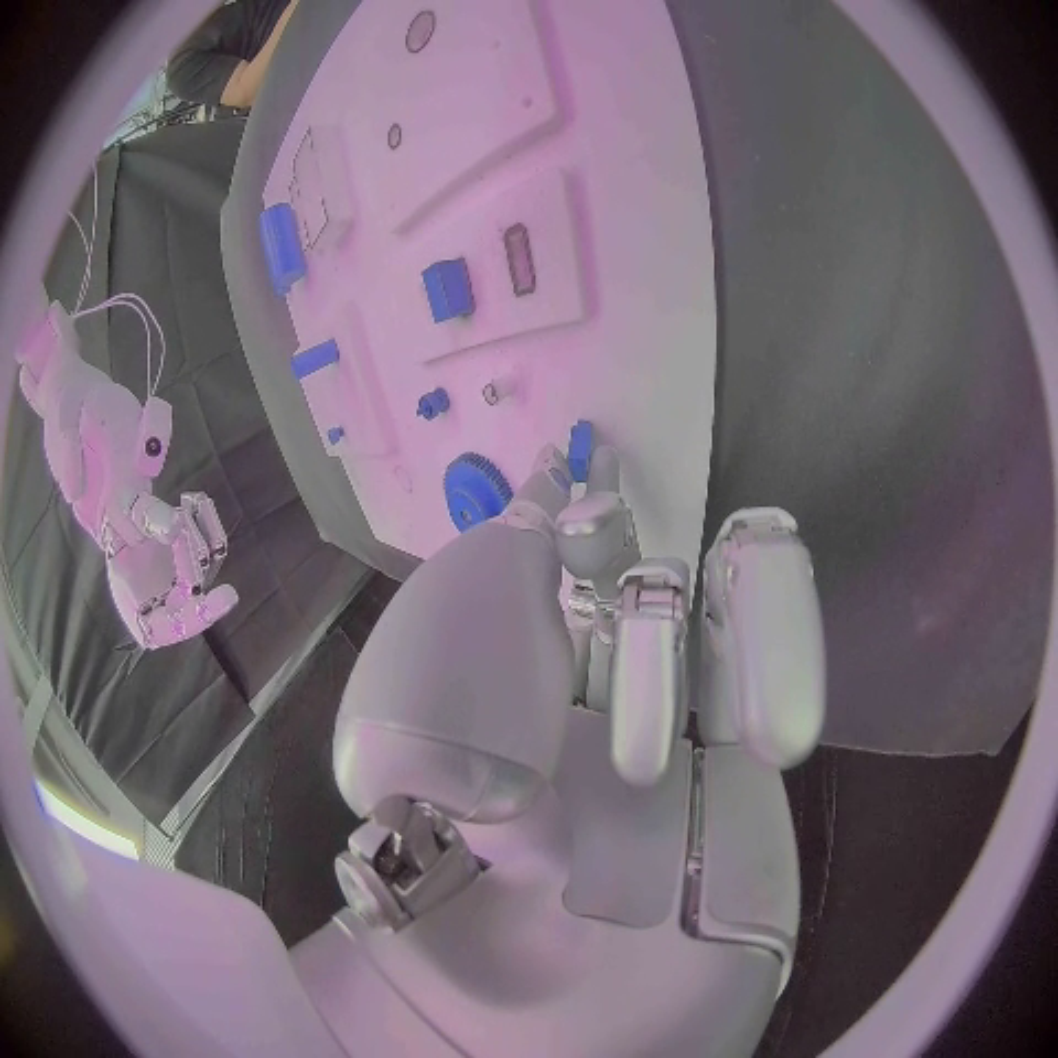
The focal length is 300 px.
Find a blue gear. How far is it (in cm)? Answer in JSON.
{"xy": [474, 490], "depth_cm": 19.1}
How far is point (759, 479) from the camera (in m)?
0.116
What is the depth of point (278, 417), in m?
0.432
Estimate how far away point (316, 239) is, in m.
0.139
